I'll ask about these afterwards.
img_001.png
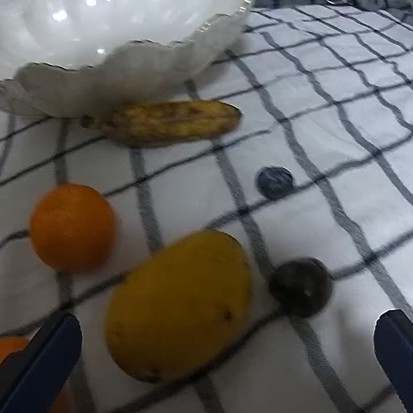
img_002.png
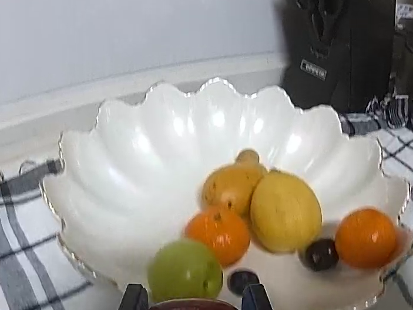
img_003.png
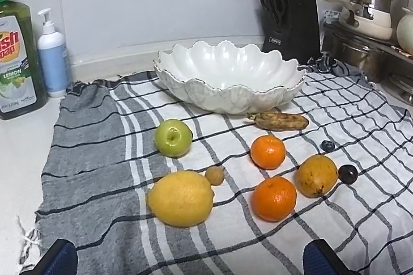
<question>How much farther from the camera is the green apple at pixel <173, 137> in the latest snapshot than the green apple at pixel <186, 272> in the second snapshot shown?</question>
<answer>13.1 cm</answer>
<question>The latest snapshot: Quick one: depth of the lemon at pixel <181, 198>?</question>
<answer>roughly 25.0 cm</answer>
